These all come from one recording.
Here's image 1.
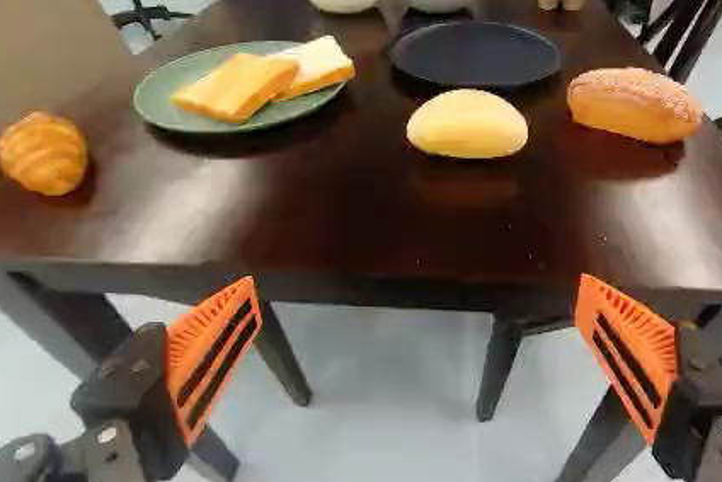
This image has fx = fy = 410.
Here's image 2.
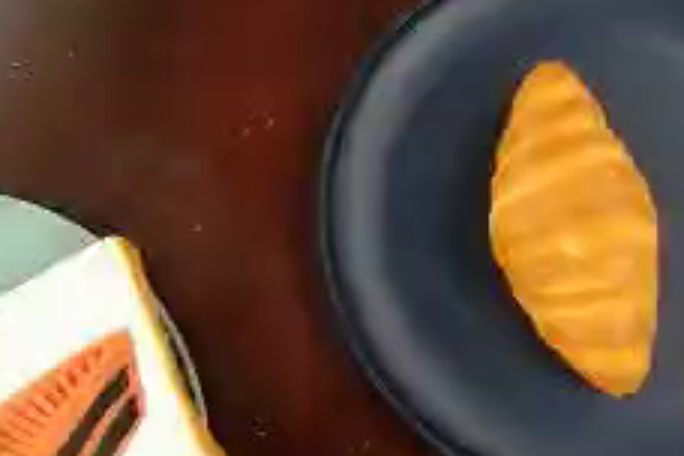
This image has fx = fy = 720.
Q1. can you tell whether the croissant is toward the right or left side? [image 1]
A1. Left.

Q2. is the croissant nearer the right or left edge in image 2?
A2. Right.

